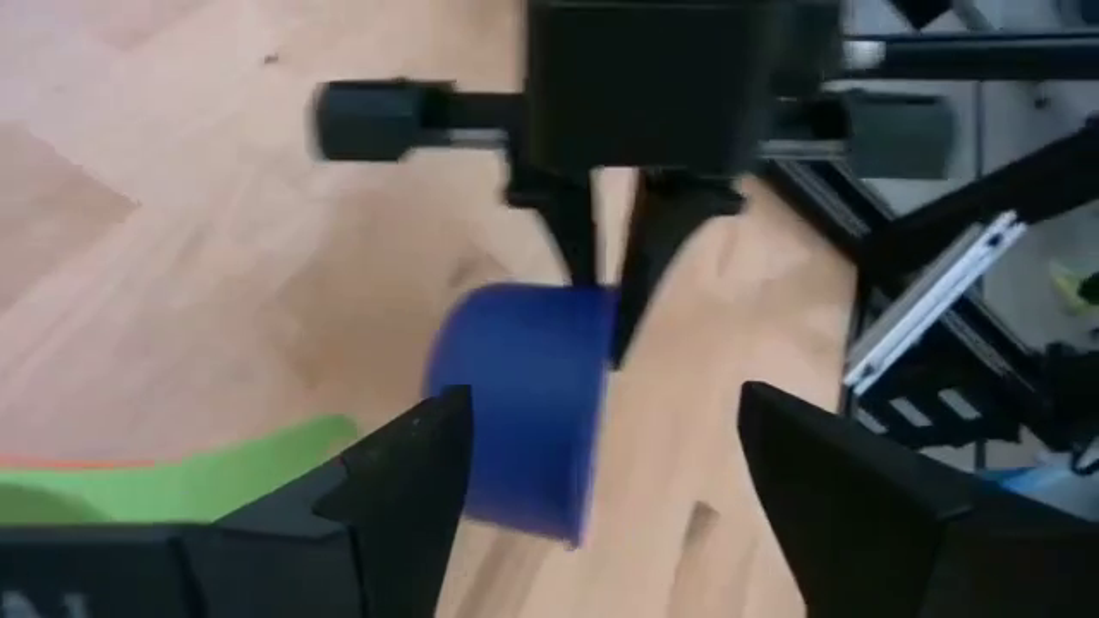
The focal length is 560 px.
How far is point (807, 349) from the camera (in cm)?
38.1
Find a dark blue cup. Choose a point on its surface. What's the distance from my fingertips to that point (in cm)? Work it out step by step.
Where the fingertips would meet: pixel (605, 411), depth: about 11.0 cm
Dark blue cup: pixel (516, 404), depth: about 13.6 cm
Ahead = object depth - fingertip depth = 13.6 - 11.0 = 2.6 cm
Right of the fingertips: about -1.9 cm
Down from the fingertips: about 0.3 cm
Distance = sqrt(ahead^2 + right^2 + down^2) = sqrt(2.6^2 + (-1.9)^2 + 0.3^2) = 3.2 cm
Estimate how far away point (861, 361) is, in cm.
39.0
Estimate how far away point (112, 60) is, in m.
0.22
